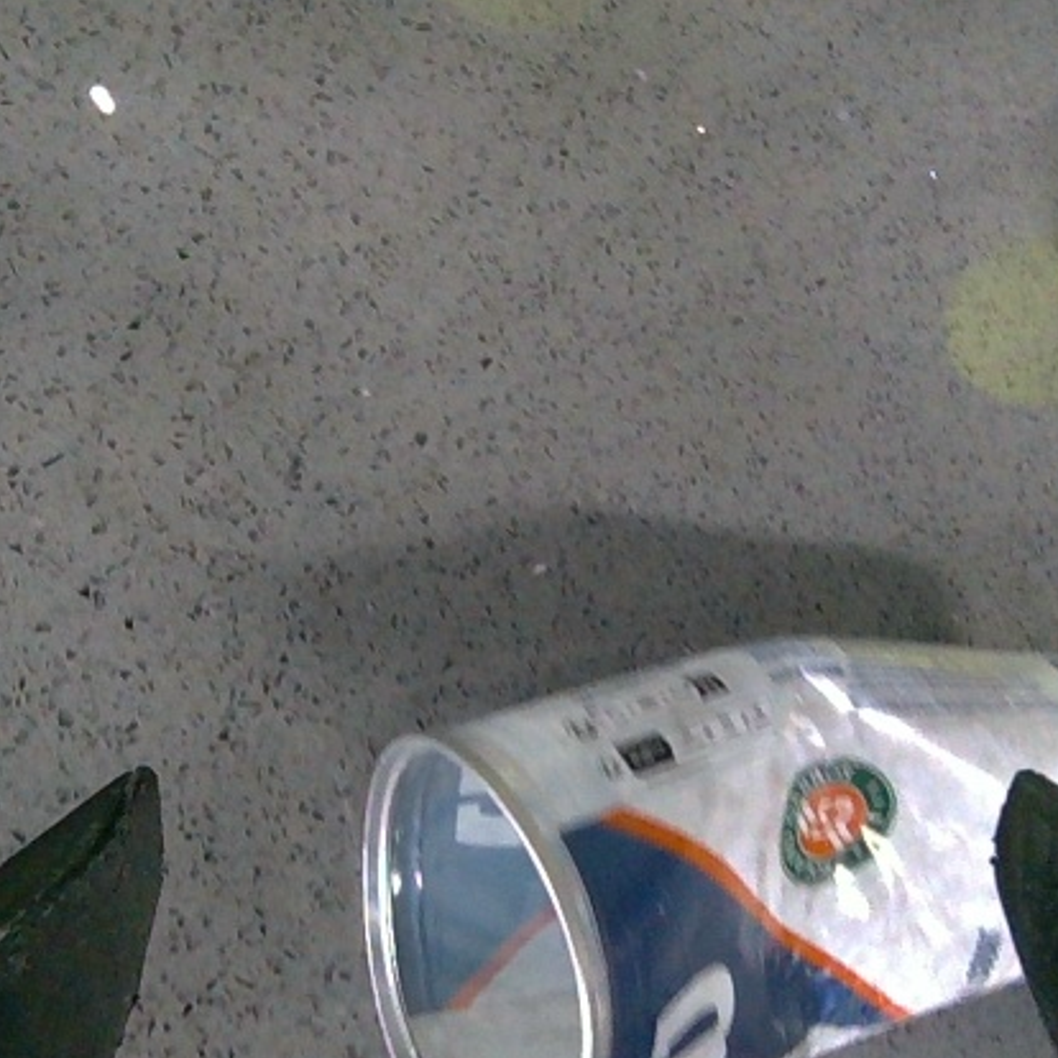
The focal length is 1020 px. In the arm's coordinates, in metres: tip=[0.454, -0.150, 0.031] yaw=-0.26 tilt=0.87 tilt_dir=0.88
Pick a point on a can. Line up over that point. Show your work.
Can: pixel (658, 885)
Where the gripper would land: (246, 828)
Error right in the picture ≈ 0.051 m
Error up in the picture ≈ -0.008 m
Picture right, in the arm's axes = (cos(yaw), sin(yaw)) = (cos(-0.26), sin(-0.26)) = (0.966, -0.257)
Picture up, in the arm's axes = (-sin(yaw), cos(yaw)) = (0.257, 0.966)
Move = error right * picture right + error up * picture up = 0.051 * (0.966, -0.257) + (-0.008) * (0.257, 0.966) = (0.047, -0.021) m
Target = tip + move = (0.454, -0.150) + (0.047, -0.021) = (0.501, -0.171) m
Distance to move = sqrt(0.047^2 + (-0.021)^2) = 0.051 m
Lined up before the move (within 0.02 m)? 0.051 >= 0.02, so no
